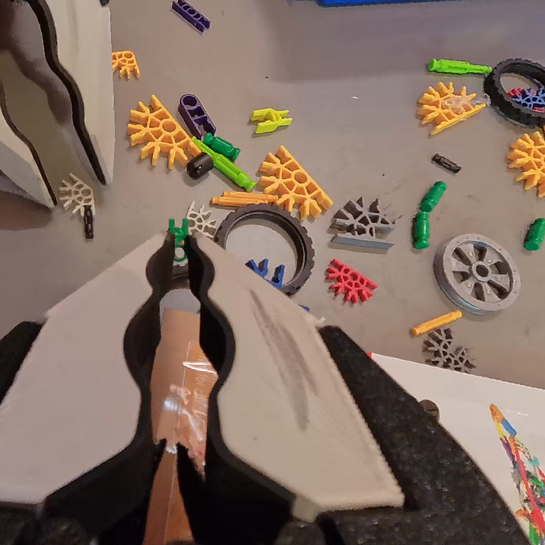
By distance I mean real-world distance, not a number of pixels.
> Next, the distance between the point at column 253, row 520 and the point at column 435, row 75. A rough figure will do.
~28 cm
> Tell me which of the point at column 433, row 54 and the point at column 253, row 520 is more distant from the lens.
The point at column 433, row 54
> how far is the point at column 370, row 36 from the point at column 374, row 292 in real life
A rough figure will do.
~16 cm
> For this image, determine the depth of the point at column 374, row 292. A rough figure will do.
~22 cm
